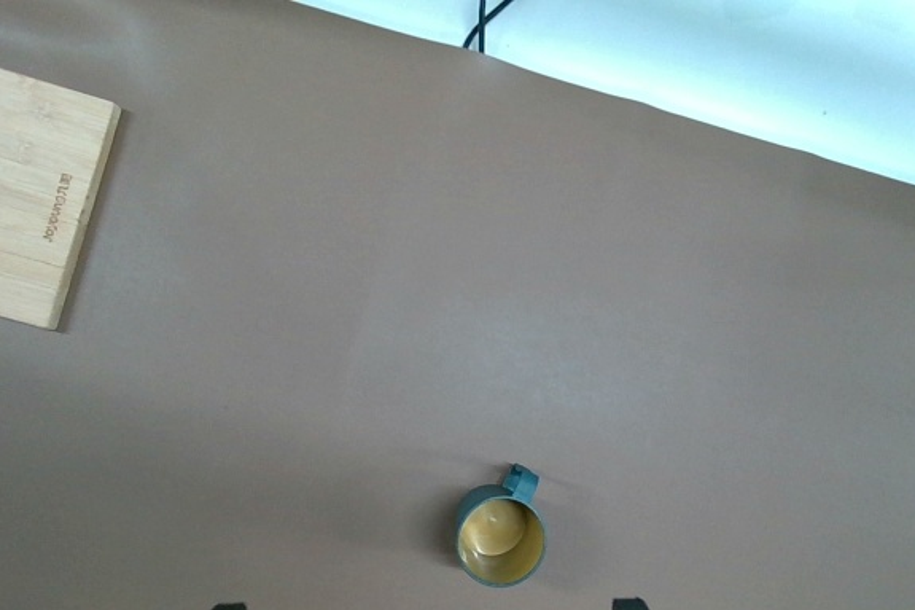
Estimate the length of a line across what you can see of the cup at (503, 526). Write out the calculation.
Actual size: about 8.9 cm
Opposite edges: (457, 532), (541, 522)
Size in pixels = sqrt((541 - 457)^2 + (532 - 522)^2) = 85 px
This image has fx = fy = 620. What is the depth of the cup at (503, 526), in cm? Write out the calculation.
Distance = focal length * actual size / size in pixels = 620 * 8.9 / 85 = 64.9 cm
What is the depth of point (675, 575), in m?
0.657
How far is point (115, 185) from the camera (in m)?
0.628
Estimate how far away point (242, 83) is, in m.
0.637
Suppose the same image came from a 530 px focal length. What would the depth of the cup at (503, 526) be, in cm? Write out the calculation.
Distance = focal length * actual size / size in pixels = 530 * 8.9 / 85 = 55.5 cm
